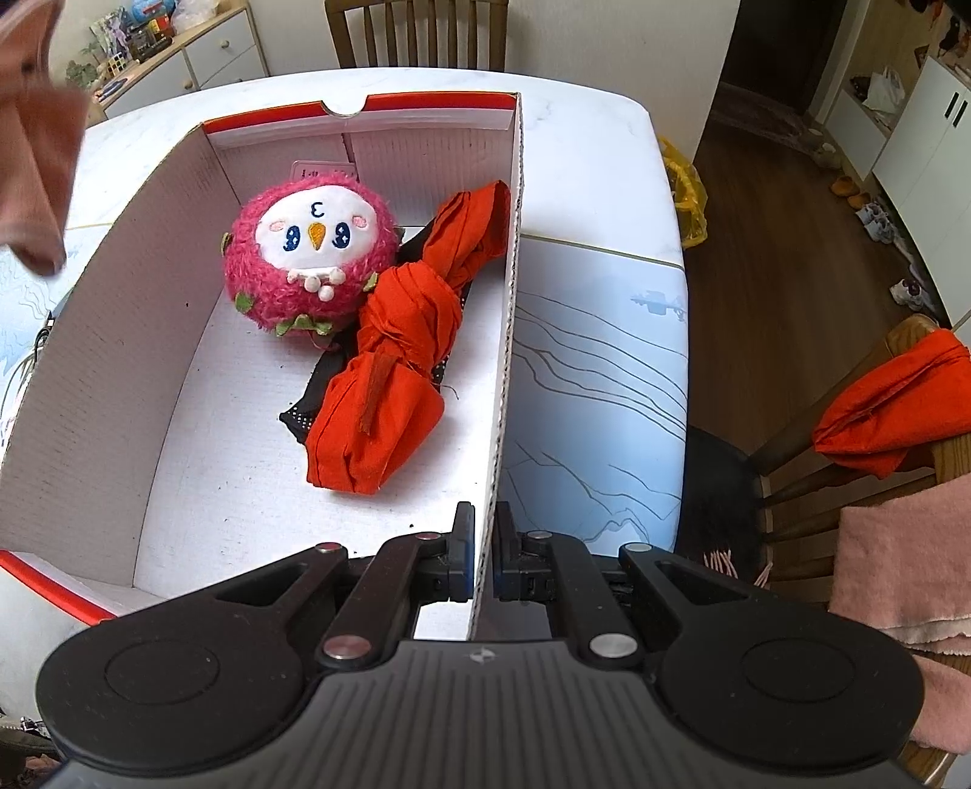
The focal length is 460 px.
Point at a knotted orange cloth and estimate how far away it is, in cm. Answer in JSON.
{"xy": [379, 409], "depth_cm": 19.7}
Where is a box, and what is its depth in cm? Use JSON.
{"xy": [153, 477], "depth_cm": 21.7}
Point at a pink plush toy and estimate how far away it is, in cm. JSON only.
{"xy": [304, 250], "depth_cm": 19.6}
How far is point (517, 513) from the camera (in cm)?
21.2
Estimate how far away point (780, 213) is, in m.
1.379
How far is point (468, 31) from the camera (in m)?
0.802
